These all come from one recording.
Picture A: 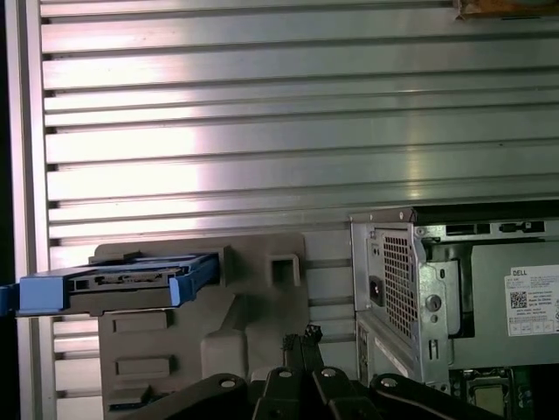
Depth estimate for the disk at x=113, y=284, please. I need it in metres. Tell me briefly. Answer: Depth: 0.211 m.
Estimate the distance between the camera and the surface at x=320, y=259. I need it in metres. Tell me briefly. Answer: 0.369 m or so.
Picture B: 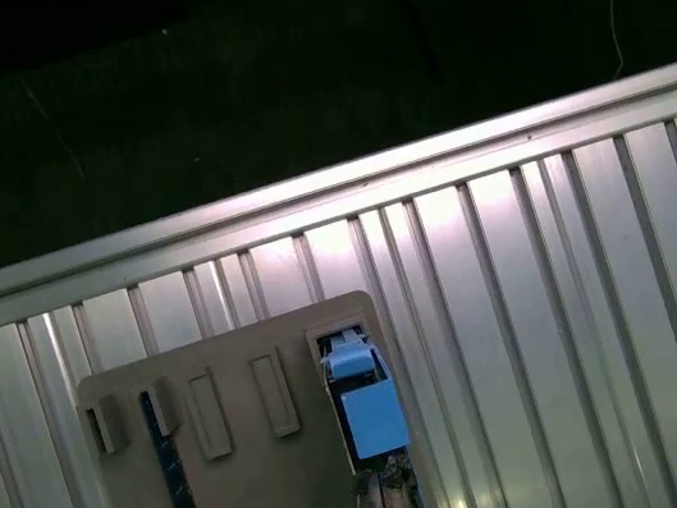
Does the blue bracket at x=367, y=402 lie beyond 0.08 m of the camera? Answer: yes
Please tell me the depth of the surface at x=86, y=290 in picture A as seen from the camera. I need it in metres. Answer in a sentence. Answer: The surface at x=86, y=290 in picture A sits about 0.210 m away.
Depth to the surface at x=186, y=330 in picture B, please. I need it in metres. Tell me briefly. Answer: I'd say 0.345 m.
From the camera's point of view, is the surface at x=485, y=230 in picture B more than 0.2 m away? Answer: yes
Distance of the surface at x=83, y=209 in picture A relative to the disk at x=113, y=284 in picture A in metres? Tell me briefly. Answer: Close to 0.195 m.
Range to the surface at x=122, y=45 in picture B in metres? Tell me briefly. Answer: Its depth is about 1.171 m.
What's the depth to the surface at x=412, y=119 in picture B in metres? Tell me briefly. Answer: Its depth is about 1.167 m.
